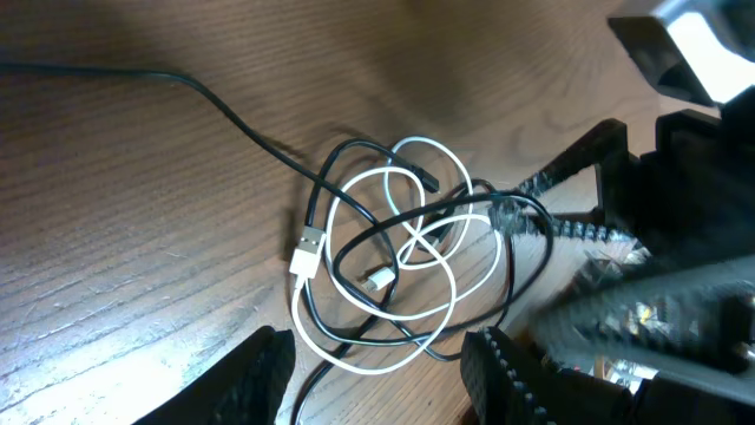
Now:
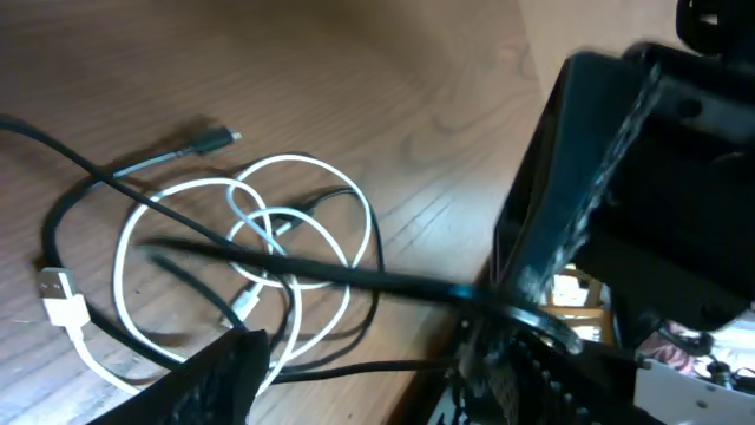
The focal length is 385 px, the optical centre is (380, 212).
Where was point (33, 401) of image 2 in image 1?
[176, 327]
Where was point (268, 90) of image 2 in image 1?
[398, 62]
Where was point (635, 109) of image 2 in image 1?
moved
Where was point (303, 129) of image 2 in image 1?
[425, 106]
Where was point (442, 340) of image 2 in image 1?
[523, 345]
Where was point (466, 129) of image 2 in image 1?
[575, 128]
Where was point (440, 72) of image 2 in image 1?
[558, 65]
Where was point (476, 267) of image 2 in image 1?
[565, 275]
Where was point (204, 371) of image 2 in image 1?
on the gripper
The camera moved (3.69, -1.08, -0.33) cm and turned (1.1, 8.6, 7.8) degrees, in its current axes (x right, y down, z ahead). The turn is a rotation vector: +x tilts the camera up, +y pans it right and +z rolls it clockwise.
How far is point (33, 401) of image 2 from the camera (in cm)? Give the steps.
Same point in image 1: (176, 327)
Lens distortion: small
Corrected for the turn = (176, 327) rotated by (-1.1, -8.6, -7.8) degrees = (114, 380)
Shift in x = 114 − 33 = 81 px
Pixels from centre = 114 − 380 = -266 px
Depth = (focal length × move right − pixels from centre × move ahead) ÷ shift = (385 × 3.69 − (-266) × (-0.33)) ÷ 81 = (1420.65 − 87.78) ÷ 81 = 1332.87 ÷ 81 = 16.5 cm
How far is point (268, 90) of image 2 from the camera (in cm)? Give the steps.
Same point in image 1: (398, 62)
Lens distortion: small
Corrected for the turn = (398, 62) rotated by (-1.1, -8.6, -7.8) degrees = (320, 72)
Shift in x = 320 − 268 = 52 px
Pixels from centre = 320 − 380 = -60 px
Depth = (focal length × move right − pixels from centre × move ahead) ÷ shift = (385 × 3.69 − (-60) × (-0.33)) ÷ 52 = (1420.65 − 19.8) ÷ 52 = 1400.85 ÷ 52 = 26.9 cm
